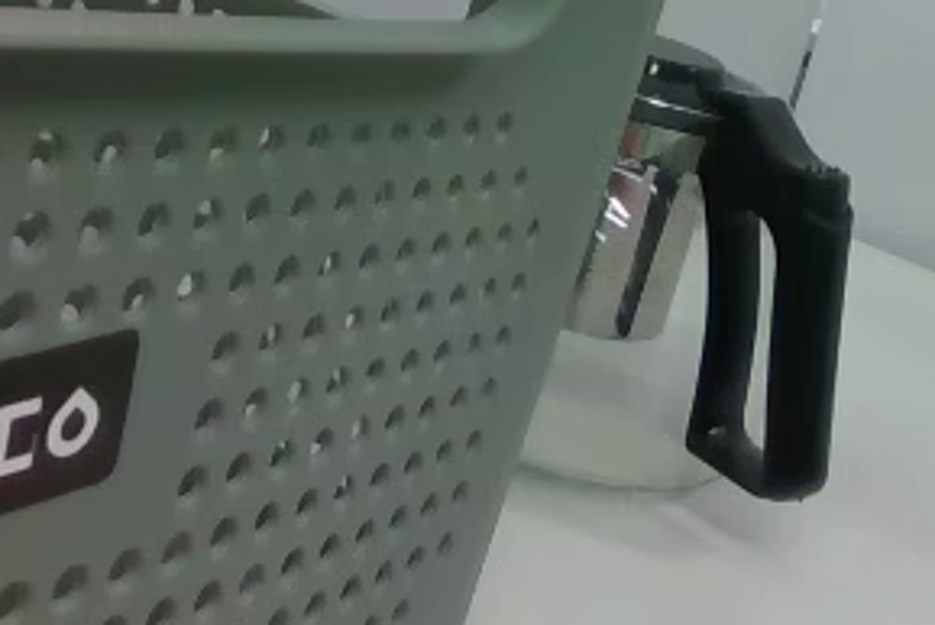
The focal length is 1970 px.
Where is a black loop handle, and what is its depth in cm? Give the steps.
Pixel: (761, 170)
Edges: (761, 496), (780, 101)
Span in pixels = √((780 − 761)² + (496 − 101)²) = 395 px
Real span ≈ 10.8 cm
Depth = focal length × real span / span in pixels = 1970 × 10.8 / 395 = 53.9 cm
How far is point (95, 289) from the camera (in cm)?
25.2
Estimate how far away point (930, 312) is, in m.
0.86
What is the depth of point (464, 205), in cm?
32.2
